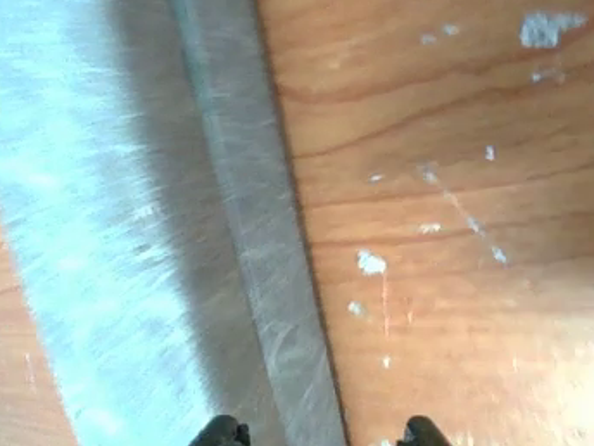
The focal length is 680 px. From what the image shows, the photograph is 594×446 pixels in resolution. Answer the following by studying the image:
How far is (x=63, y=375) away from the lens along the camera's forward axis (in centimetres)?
16.4

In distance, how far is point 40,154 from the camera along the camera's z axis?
132mm

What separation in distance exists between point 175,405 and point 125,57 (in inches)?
2.60

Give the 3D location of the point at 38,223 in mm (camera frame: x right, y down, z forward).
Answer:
(-55, 0, 144)

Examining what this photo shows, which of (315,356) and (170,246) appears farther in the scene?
(315,356)

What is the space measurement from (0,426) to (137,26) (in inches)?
11.76

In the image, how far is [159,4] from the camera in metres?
0.11

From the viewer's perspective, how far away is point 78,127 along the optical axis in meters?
0.12

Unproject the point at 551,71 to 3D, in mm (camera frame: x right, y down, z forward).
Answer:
(37, -22, 95)

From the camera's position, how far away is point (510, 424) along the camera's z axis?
0.12m

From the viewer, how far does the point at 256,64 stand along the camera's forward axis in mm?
129

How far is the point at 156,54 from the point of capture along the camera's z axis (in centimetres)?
11.2

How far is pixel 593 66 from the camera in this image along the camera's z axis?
91mm

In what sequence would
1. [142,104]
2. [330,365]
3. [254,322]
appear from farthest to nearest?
1. [330,365]
2. [254,322]
3. [142,104]

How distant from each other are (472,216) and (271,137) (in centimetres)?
4.3

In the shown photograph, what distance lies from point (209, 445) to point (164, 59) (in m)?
0.06

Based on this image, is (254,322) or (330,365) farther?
(330,365)

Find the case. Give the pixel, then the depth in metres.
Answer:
(107, 197), 0.121 metres
